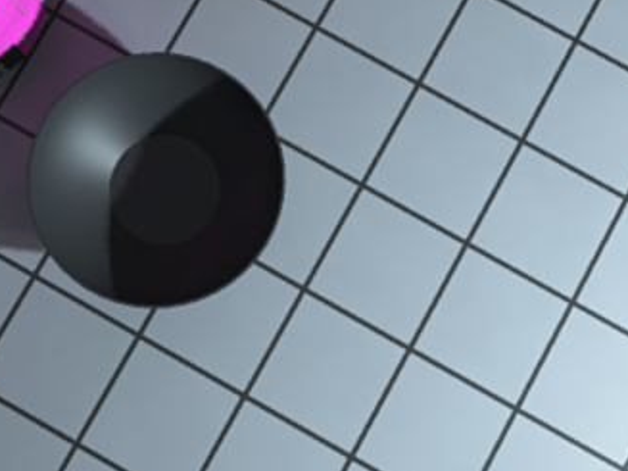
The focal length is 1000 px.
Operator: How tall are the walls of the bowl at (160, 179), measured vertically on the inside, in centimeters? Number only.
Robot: 3.1
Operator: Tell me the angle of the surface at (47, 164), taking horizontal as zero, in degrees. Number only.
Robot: 59
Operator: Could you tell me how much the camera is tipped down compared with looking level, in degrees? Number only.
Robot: 85
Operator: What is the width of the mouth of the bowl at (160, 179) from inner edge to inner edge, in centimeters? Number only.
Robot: 9.8
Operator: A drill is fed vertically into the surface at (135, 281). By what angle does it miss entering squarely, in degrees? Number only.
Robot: 50
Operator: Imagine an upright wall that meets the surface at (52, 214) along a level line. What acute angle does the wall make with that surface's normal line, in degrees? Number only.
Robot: 56
